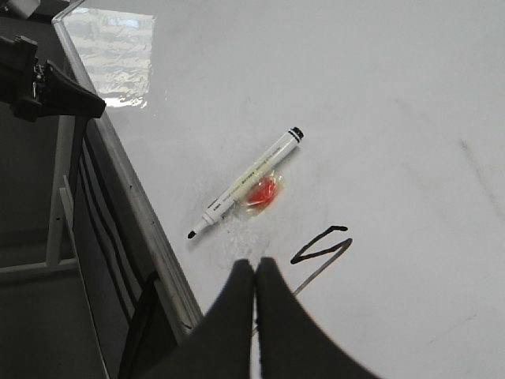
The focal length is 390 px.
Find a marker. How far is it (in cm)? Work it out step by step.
Pixel: (279, 150)
Edges: (189, 237), (299, 129)
Size in pixels = √((299 - 189)² + (237 - 129)²) = 154 px
Physical size ≈ 14.2 cm
Depth = focal length · physical size / size in pixels = 390 · 14.2 / 154 = 36.0 cm
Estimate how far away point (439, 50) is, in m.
0.348
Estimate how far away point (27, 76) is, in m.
0.378
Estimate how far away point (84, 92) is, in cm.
42.8
